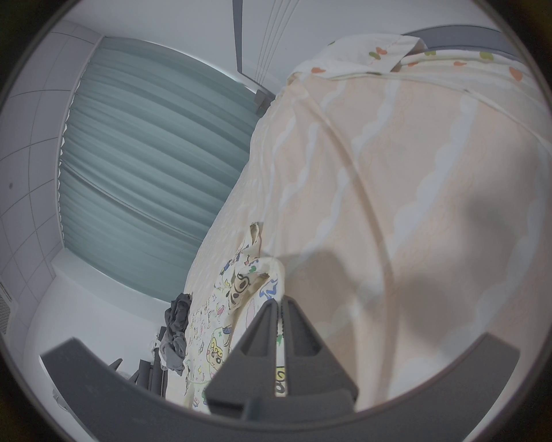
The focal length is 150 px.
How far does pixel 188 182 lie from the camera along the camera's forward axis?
1.39 m

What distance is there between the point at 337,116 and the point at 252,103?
1485mm

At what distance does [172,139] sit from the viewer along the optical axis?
1.14 m

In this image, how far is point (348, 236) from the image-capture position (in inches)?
4.51

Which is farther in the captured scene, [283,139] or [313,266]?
[283,139]

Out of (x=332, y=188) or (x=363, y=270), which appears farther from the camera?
(x=332, y=188)

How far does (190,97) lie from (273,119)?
1438mm

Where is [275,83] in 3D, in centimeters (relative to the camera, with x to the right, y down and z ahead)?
(-0.2, -81.5, 68.9)

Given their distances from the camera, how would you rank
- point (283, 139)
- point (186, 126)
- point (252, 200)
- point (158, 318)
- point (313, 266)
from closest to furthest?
1. point (313, 266)
2. point (283, 139)
3. point (252, 200)
4. point (186, 126)
5. point (158, 318)

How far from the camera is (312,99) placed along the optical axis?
0.17 m

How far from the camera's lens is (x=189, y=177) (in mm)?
1360

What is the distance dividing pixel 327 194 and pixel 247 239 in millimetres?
200

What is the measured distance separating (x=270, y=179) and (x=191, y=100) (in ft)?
4.92

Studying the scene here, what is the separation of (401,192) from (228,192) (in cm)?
159.8

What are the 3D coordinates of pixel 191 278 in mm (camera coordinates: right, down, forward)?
(-687, 474, 1075)

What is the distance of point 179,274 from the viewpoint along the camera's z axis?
1889 millimetres

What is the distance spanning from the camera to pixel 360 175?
4.57 inches

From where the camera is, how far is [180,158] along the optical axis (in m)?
1.25

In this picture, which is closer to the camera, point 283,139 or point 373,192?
point 373,192

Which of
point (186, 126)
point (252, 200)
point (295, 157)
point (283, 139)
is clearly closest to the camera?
point (295, 157)

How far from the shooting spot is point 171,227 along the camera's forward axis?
5.060ft

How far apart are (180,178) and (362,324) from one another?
5.609 feet

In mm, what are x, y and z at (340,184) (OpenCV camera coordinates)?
(62, -35, 132)
